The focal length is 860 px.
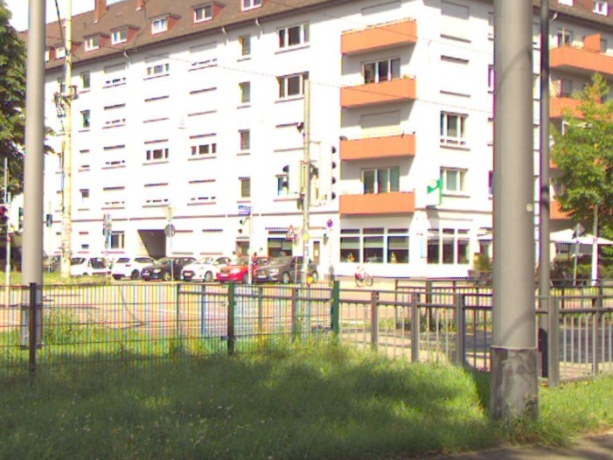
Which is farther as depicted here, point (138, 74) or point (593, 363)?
point (138, 74)

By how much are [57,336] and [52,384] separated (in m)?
4.61

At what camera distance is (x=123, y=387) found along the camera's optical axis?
25.8 ft

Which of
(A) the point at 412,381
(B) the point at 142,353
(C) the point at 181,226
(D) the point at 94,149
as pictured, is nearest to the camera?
(A) the point at 412,381

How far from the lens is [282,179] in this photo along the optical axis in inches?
620

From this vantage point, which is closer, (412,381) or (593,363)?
(412,381)

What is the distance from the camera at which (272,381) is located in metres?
8.42

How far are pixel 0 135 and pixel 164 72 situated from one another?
2103cm

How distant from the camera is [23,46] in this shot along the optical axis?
12382mm

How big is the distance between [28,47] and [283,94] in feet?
133

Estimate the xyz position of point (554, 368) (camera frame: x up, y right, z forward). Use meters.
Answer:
(-1.57, 2.82, 11.10)

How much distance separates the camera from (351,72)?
50.1m

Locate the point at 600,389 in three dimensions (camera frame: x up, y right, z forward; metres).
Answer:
(-1.48, 2.74, 9.20)

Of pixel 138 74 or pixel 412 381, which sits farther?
pixel 138 74

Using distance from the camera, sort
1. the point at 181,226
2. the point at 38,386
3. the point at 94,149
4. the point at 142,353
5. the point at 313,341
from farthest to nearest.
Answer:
1. the point at 94,149
2. the point at 181,226
3. the point at 313,341
4. the point at 142,353
5. the point at 38,386

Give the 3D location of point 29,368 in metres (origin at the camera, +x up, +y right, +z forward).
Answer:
(-1.36, -2.79, 8.40)

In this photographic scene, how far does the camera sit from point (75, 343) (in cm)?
1155

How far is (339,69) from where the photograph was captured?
5052cm

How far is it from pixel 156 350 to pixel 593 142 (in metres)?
33.9

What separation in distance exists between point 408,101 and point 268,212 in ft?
34.5

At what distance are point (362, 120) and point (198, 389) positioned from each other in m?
42.8

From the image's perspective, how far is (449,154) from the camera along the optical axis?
49718mm

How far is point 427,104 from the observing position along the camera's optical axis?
4860cm
